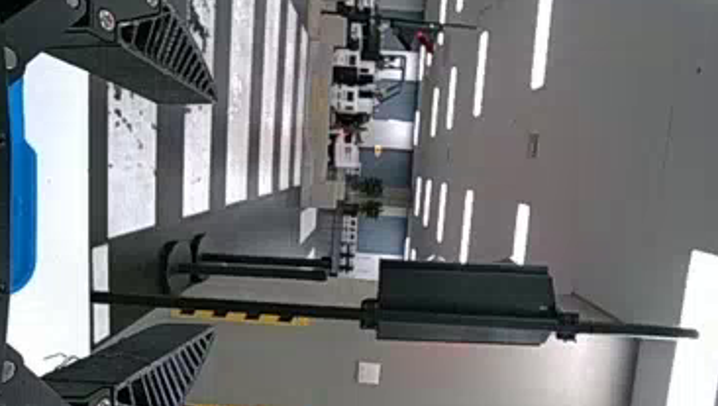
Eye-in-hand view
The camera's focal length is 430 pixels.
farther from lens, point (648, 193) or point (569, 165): point (569, 165)
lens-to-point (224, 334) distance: 2.43 m
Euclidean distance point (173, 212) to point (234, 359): 0.92 m
